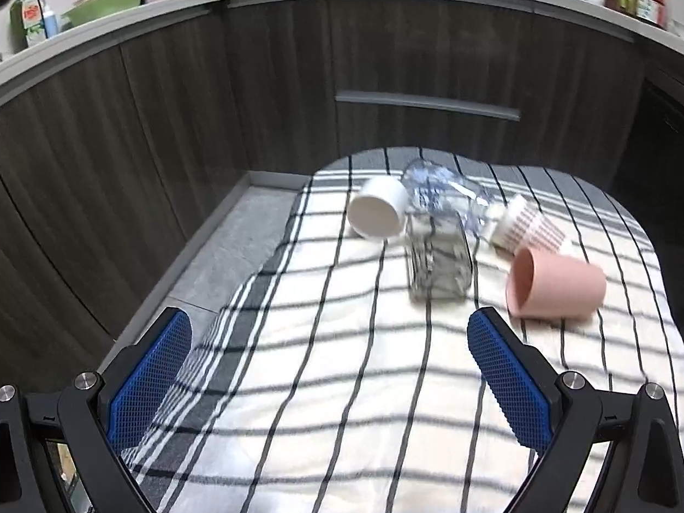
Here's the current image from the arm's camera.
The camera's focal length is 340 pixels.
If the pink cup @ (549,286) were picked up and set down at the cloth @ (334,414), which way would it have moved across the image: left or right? left
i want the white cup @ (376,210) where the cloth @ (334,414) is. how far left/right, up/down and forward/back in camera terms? 5.2 centimetres left, 17.8 centimetres down, 14.1 centimetres back
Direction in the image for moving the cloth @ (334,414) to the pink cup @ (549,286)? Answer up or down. up
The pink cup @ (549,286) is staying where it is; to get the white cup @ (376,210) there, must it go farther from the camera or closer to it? closer
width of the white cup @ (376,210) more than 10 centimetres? no
